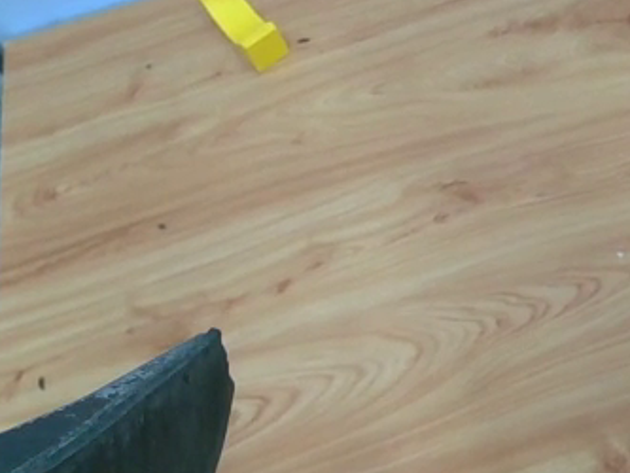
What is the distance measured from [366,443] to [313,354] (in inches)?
2.33

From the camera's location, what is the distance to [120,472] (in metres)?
0.107

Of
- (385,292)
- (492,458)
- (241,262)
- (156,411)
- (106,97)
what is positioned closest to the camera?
(156,411)

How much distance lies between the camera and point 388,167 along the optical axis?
0.491 m

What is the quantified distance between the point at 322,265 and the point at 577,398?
16.3 centimetres

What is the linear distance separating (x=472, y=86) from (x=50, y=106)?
293 mm

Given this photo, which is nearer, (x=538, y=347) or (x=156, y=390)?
(x=156, y=390)

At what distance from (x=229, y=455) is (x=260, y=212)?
0.145 metres

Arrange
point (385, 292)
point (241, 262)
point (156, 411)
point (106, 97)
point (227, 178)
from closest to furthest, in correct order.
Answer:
1. point (156, 411)
2. point (385, 292)
3. point (241, 262)
4. point (227, 178)
5. point (106, 97)

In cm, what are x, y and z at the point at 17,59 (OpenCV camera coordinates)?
(-20.8, -12.7, 64.0)

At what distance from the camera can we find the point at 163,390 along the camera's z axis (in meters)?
0.121

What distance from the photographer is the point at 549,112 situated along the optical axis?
47.3 centimetres

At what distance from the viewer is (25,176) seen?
0.578 metres

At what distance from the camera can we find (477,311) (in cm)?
42.7

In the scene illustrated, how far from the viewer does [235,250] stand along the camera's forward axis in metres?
0.496

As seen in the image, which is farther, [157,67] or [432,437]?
[157,67]

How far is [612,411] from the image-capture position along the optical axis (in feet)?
1.238

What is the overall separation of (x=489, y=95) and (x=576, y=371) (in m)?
0.185

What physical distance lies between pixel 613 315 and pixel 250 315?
19.9 cm

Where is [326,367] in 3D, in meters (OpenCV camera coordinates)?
(0.007, 0.070, 0.439)

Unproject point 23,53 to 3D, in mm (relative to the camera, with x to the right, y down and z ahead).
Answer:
(-205, -131, 642)

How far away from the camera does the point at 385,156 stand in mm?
496

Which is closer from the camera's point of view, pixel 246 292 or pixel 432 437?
pixel 432 437
